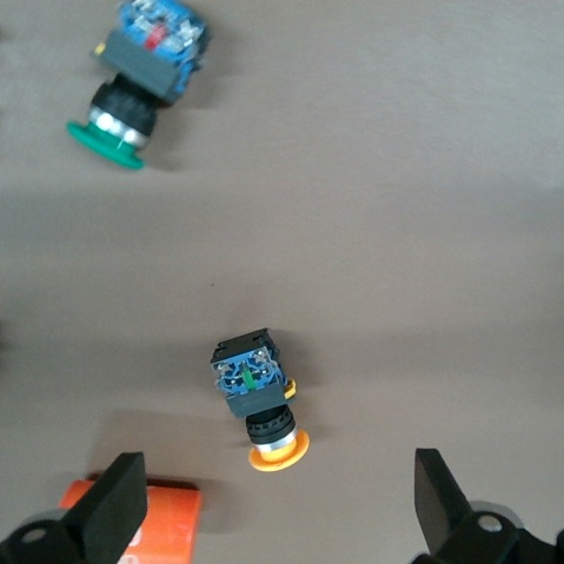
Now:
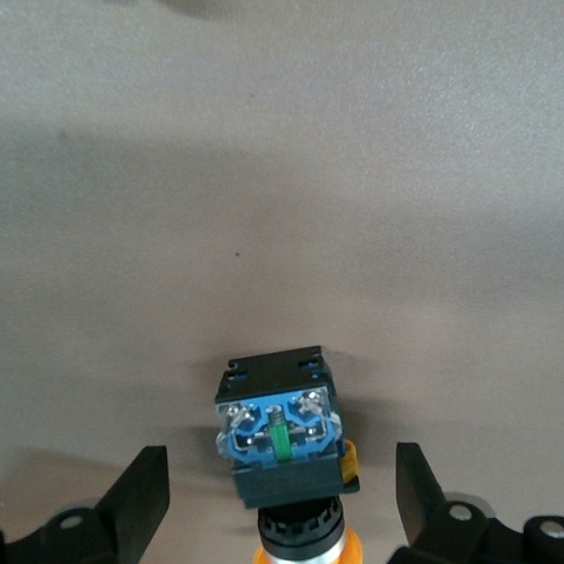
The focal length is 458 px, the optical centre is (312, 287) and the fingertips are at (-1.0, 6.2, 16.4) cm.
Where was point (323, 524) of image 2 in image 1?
[279, 422]
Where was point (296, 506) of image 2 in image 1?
[263, 413]
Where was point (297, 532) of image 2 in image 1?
[265, 428]
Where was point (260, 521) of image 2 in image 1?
[247, 425]
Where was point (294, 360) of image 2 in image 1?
[251, 337]
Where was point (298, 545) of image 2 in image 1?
[267, 435]
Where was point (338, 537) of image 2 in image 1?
[291, 429]
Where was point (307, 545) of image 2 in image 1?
[272, 434]
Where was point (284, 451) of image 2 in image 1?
[251, 384]
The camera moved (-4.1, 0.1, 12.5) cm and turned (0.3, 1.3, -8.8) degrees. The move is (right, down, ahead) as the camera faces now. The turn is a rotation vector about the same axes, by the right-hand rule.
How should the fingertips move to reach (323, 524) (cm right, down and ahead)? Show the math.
Match in image 1: (279, 422)
Lens distortion: small
Corrected for the turn = (279, 422) rotated by (-0.3, -1.3, 8.8) degrees = (248, 417)
Parallax in y = 417 - 524 = -107 px
Pixels from centre = 417 - 287 = 130 px
Depth = (focal length · move down - pixels from centre · move ahead) / parallax = (458 · 0.1 - 130 · 12.5) / (-107) = (45.8 - 1625) / (-107) = -1579.2 / (-107) = 14.8 cm
Right of the camera = (x - centre x) · depth / focal length = (323 - 312) · 14.8 / 458 = 0.4 cm
Down from the camera = (y - centre y) · depth / focal length = (524 - 287) · 14.8 / 458 = 7.7 cm
From the fingertips = (right, down, depth) - fingertips = (0.4, 7.7, 14.8) - (-1.0, 6.2, 16.4) = (1.4, 1.5, -1.6) cm
Between the fingers? maybe
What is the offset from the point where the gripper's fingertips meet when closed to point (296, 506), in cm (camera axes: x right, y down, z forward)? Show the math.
Match in image 1: (263, 413)
Lens distortion: small
Corrected for the turn = (263, 413) rotated by (-0.3, -1.3, 8.8) degrees = (233, 406)
Parallax in y = 406 - 506 = -100 px
Pixels from centre = 406 - 287 = 119 px
Depth = (focal length · move down - pixels from centre · move ahead) / parallax = (458 · 0.1 - 119 · 12.5) / (-100) = (45.8 - 1487.5) / (-100) = -1441.7 / (-100) = 14.4 cm
Right of the camera = (x - centre x) · depth / focal length = (296 - 312) · 14.4 / 458 = -0.5 cm
Down from the camera = (y - centre y) · depth / focal length = (506 - 287) · 14.4 / 458 = 6.9 cm
From the fingertips = (right, down, depth) - fingertips = (-0.5, 6.9, 14.4) - (-1.0, 6.2, 16.4) = (0.5, 0.7, -2.0) cm
Between the fingers? yes
